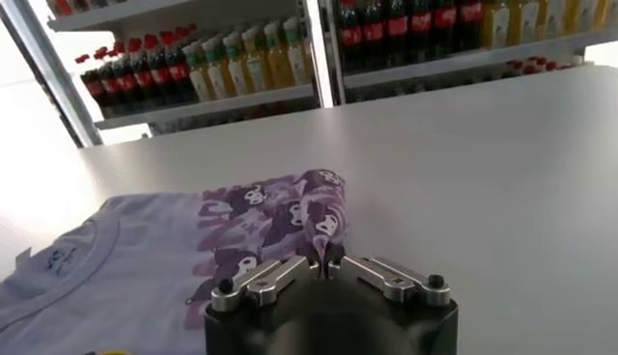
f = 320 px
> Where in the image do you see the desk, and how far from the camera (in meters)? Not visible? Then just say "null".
(482,173), 0.329 meters
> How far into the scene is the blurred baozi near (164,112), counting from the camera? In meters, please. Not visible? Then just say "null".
null
